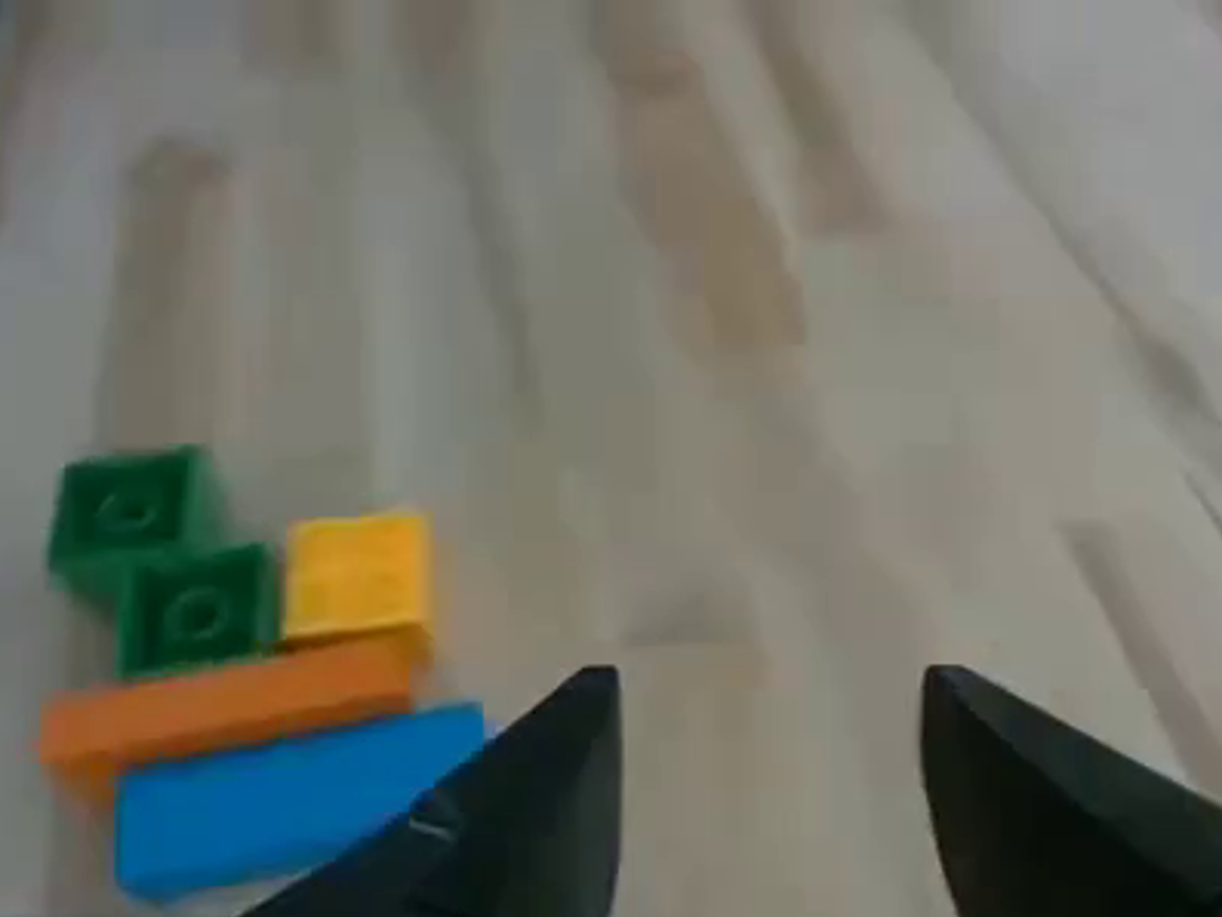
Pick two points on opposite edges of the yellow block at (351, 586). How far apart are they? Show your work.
Physical span ≈ 3.1 cm
Endpoints: (287, 586), (429, 586)
Span in the image = 429 − 287 = 142 px
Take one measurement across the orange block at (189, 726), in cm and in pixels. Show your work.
Physical span ≈ 7.2 cm
Endpoints: (40, 754), (409, 685)
Span in the image = √((409 − 40)² + (754 − 685)²) = 375 px
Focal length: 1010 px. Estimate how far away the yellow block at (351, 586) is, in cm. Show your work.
Depth = focal length × physical span ÷ span in the image = 1010 × 3.1 ÷ 142 = 22.0 cm
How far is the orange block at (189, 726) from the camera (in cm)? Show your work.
Depth = focal length × physical span ÷ span in the image = 1010 × 7.2 ÷ 375 = 19.4 cm
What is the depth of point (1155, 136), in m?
0.379
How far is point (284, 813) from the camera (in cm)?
20.0
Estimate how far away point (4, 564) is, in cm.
24.8
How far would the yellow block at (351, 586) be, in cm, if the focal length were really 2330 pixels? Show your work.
Depth = focal length × physical span ÷ span in the image = 2330 × 3.1 ÷ 142 = 50.9 cm
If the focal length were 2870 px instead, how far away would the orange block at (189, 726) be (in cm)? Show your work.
Depth = focal length × physical span ÷ span in the image = 2870 × 7.2 ÷ 375 = 55.1 cm
